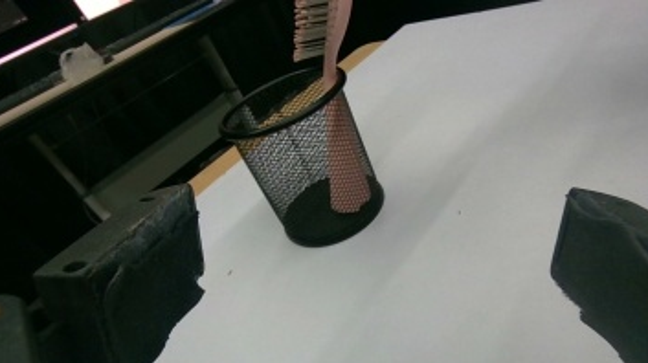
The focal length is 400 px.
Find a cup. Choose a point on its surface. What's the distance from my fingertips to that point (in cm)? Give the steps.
Where the fingertips would meet: pixel (384, 243), depth ≈ 11.2 cm
Cup: pixel (305, 165), depth ≈ 24.9 cm
Forward = object depth - fingertip depth = 24.9 - 11.2 = 13.7 cm
Right of the fingertips ≈ -3.6 cm
Down from the fingertips ≈ -4.0 cm
Distance = sqrt(forward^2 + right^2 + down^2) = sqrt(13.7^2 + (-3.6)^2 + (-4.0)^2) = 14.7 cm
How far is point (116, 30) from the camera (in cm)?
143.9
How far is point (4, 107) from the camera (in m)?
1.163
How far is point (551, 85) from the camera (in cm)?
34.5
